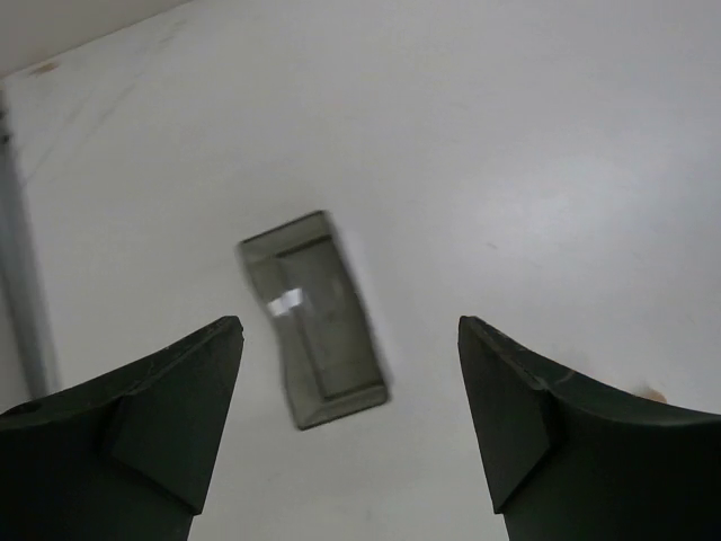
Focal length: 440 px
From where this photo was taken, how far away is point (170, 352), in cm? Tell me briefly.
Point (170, 352) is at a depth of 10.8 cm.
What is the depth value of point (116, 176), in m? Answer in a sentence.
From the viewpoint of this photo, point (116, 176) is 0.455 m away.
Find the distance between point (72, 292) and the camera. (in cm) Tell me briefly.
The camera sees point (72, 292) at a depth of 45.7 cm.
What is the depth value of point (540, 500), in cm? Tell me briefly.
The distance between the lens and point (540, 500) is 8.1 cm.
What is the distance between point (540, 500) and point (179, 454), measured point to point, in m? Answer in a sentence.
A string stretched from point (540, 500) to point (179, 454) would measure 0.078 m.
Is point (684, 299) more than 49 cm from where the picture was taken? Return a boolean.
False
